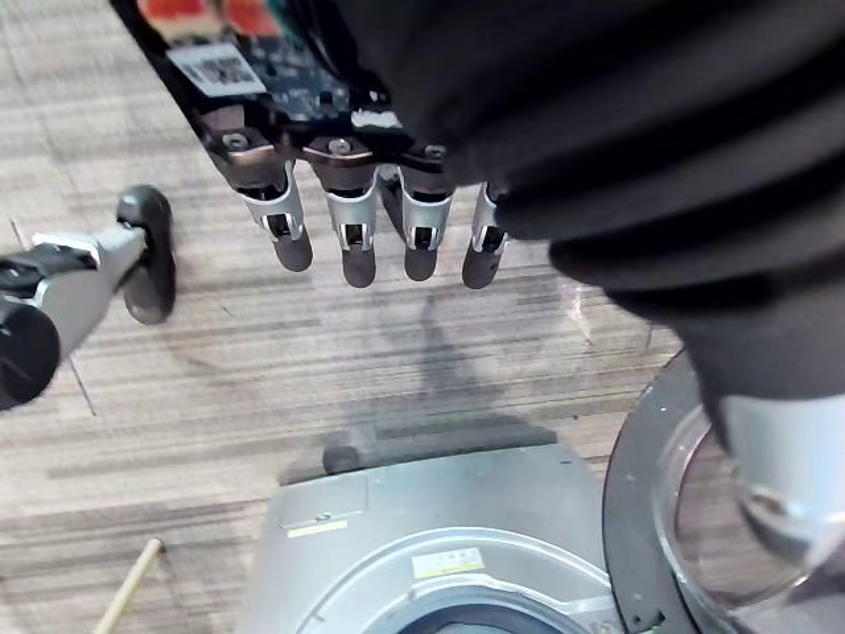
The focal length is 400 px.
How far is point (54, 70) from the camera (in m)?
0.51
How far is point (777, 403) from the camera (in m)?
0.07
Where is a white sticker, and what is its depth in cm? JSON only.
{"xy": [218, 69], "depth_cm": 7.7}
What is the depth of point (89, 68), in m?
0.51
